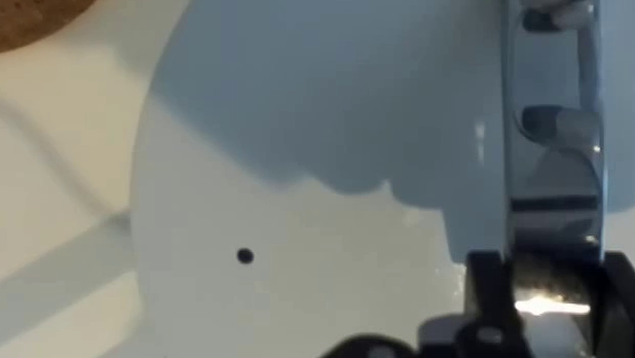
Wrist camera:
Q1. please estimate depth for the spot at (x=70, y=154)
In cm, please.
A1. 36.0

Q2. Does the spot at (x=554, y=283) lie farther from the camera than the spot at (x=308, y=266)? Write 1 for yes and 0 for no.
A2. 0

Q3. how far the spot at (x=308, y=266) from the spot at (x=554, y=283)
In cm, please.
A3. 6.5

